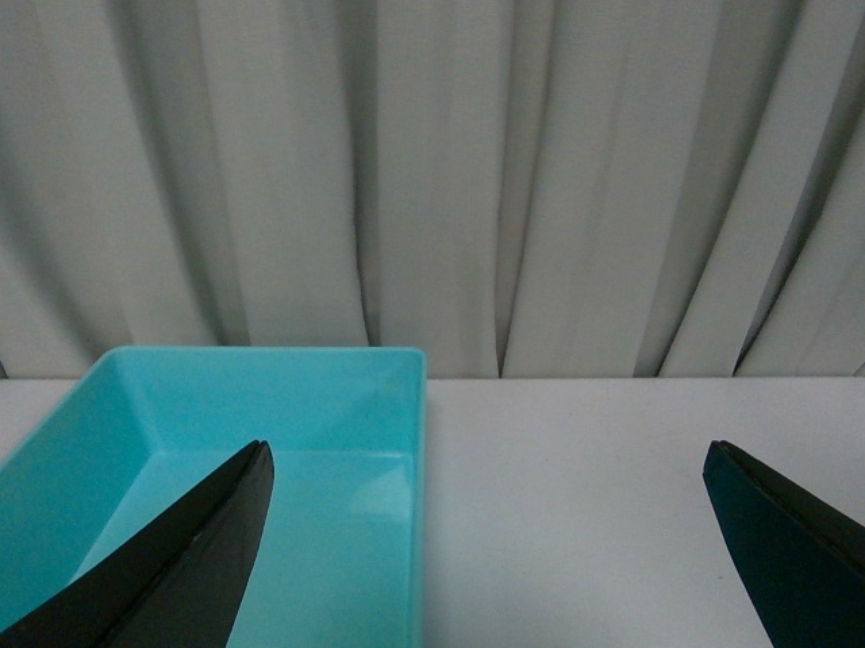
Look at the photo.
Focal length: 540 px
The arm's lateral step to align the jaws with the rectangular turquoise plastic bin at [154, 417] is 23.2 centimetres left.
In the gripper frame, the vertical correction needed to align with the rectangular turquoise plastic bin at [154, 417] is 20.7 centimetres down.
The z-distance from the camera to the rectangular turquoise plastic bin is 43.3 centimetres.
